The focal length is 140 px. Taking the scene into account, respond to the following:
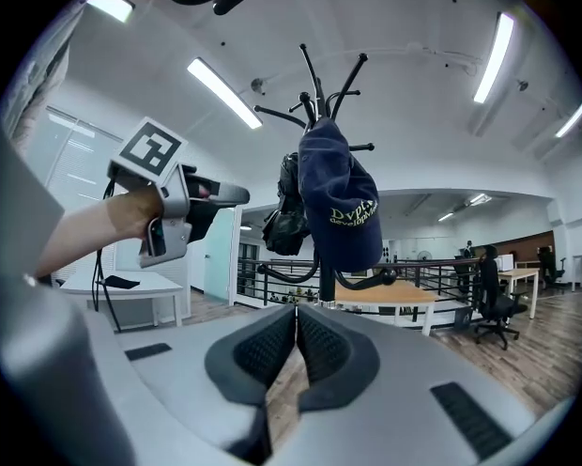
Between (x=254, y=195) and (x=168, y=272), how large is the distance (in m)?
2.33

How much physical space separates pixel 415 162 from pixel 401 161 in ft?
0.88

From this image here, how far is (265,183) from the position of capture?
3.14 m

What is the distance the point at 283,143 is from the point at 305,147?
277.6 cm

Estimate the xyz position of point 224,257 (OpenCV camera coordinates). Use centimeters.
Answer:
(-149.0, 56.2, 301.5)

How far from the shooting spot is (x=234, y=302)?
9.680ft

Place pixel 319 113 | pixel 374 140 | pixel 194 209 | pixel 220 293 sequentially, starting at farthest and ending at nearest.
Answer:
pixel 220 293, pixel 374 140, pixel 319 113, pixel 194 209

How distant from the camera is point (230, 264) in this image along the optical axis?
2.94m

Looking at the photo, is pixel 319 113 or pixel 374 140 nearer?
pixel 319 113

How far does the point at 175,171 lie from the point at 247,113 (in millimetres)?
2225

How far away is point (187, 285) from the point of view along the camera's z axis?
2.10 metres

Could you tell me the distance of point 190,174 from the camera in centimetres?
14.5

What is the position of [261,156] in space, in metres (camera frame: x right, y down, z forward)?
(-0.642, -1.641, 2.793)

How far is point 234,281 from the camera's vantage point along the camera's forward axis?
3001mm

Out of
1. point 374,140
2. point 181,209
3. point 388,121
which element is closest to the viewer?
point 181,209

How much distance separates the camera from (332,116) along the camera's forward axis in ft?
0.96

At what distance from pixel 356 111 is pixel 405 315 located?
3.46 m

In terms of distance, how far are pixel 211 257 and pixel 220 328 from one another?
3702 millimetres

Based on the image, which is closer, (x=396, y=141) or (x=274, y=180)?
(x=396, y=141)

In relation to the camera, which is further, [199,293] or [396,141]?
[199,293]

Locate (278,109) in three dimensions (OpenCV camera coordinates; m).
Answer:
(-0.212, -1.940, 1.803)

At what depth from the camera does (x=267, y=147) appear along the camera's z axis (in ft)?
8.39

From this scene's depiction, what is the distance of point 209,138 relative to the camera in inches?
88.48
